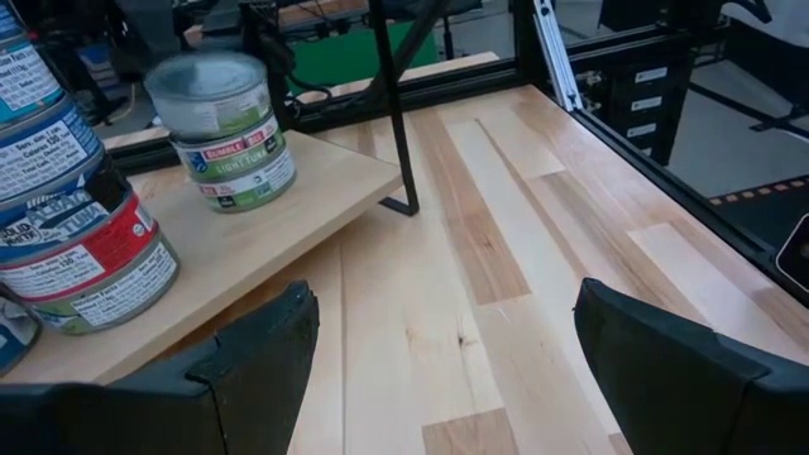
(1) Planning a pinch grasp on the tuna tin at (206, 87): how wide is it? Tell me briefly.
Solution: About 8.2 centimeters, judging by the image.
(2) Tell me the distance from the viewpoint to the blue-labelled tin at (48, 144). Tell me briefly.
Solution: Roughly 20.5 centimeters from the viewpoint.
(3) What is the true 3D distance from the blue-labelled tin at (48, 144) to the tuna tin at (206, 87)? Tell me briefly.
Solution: About 11.3 centimeters, straight-line.
